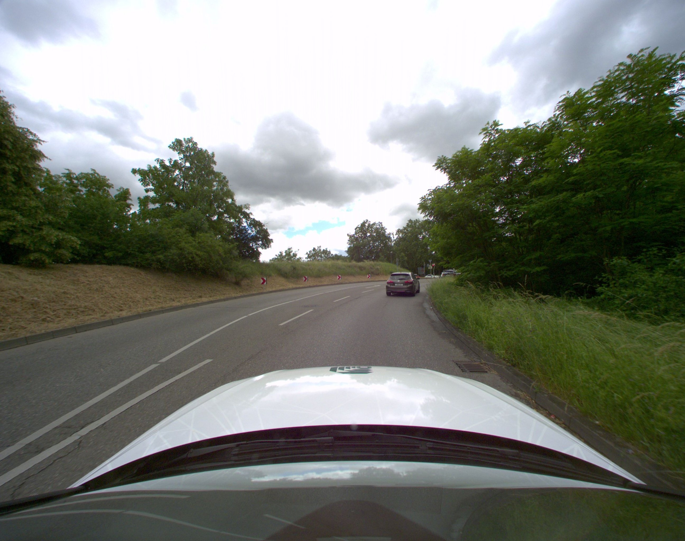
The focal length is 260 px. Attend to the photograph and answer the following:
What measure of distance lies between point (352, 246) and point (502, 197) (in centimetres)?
6090

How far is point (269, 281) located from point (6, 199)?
1553 centimetres

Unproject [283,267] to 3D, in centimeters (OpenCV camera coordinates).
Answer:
(-711, -10, 2865)

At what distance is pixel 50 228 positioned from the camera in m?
10.1

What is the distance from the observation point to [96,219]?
39.1ft

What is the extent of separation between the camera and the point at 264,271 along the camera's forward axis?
79.6ft

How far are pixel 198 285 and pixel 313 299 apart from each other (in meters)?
7.38

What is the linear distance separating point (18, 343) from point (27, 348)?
15.6 inches

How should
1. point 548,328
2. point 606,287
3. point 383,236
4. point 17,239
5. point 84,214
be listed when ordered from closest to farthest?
1. point 548,328
2. point 606,287
3. point 17,239
4. point 84,214
5. point 383,236

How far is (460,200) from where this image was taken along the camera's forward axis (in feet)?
24.1

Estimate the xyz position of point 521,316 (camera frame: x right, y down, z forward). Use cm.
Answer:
(251, 68, 370)

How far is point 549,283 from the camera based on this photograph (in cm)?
876

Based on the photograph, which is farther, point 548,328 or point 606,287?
point 606,287

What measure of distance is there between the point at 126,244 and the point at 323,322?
13.1 m

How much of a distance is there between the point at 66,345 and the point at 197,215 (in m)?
13.6

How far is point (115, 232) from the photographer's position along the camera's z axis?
13334mm

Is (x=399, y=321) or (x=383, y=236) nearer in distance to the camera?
(x=399, y=321)

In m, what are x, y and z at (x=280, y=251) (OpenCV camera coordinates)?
(-14.60, -3.75, 55.76)

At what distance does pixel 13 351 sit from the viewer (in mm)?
5004

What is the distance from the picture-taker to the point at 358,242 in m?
71.9

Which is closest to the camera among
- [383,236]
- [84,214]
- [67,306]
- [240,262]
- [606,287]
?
[606,287]

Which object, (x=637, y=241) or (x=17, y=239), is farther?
(x=17, y=239)

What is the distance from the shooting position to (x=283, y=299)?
1451cm
